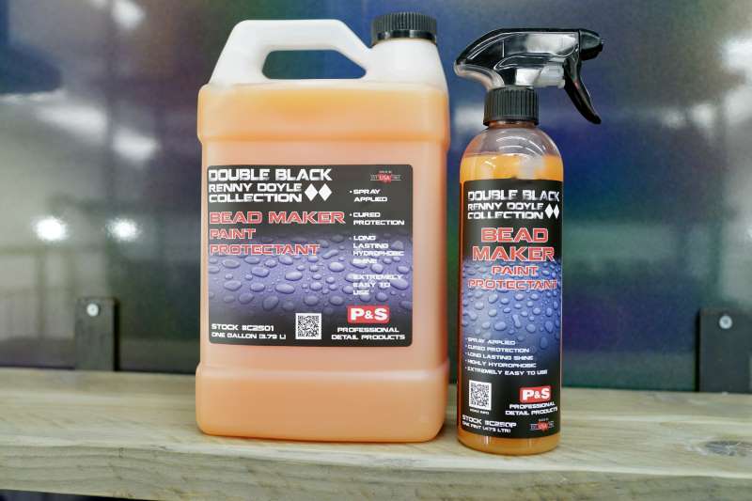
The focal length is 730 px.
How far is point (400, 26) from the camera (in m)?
0.482
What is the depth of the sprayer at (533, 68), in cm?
44.2
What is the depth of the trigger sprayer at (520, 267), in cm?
44.2
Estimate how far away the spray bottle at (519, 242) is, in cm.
44.2
